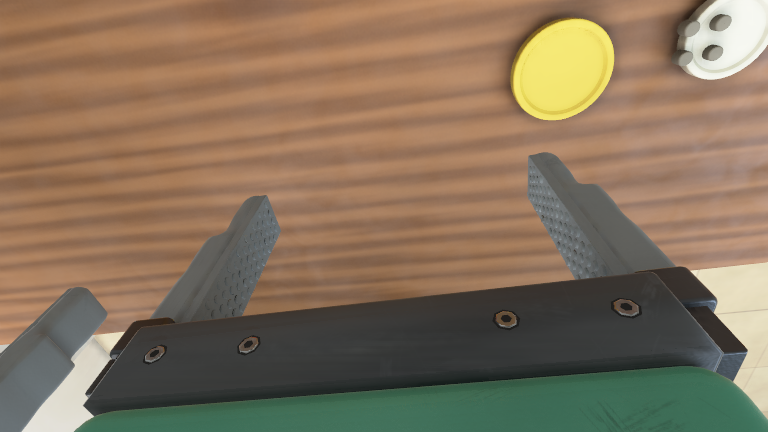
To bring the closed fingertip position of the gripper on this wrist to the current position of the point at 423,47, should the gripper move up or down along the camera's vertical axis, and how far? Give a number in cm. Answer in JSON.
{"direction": "up", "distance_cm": 12.1}

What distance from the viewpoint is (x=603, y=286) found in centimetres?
7.2

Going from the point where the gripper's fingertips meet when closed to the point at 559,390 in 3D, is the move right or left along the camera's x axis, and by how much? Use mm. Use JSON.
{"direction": "right", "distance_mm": 21}

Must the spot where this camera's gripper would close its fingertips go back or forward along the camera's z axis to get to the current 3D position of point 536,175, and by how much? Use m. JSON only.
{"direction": "back", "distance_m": 0.020}

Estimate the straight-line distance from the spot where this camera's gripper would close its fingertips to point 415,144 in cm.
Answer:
18.1

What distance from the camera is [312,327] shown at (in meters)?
0.077

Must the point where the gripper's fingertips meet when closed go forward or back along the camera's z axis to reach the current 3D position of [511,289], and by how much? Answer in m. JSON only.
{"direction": "back", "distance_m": 0.089}

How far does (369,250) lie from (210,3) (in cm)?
25.6

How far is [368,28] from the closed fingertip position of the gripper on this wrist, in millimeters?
182

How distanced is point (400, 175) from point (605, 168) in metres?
0.185

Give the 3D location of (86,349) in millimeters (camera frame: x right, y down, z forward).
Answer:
(-1338, 600, 1701)

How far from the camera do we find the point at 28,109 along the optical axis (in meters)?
0.331

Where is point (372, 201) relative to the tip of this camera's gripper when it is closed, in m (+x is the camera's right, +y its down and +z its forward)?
(-0.016, -0.005, 0.205)

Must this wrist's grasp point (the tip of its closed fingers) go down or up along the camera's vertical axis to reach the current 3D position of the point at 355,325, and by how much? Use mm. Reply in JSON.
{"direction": "down", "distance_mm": 31}

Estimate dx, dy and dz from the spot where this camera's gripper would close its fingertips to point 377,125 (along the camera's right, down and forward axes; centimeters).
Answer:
(-1.1, -6.9, 16.3)

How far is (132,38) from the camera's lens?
297 mm

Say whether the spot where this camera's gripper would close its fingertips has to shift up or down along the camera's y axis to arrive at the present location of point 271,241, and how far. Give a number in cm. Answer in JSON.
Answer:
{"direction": "down", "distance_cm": 2.0}

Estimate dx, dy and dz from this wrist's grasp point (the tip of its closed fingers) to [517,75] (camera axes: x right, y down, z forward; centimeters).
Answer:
(9.8, -9.9, 12.7)

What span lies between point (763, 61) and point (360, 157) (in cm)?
32.4

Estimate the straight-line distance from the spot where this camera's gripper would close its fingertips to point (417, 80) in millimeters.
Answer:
175
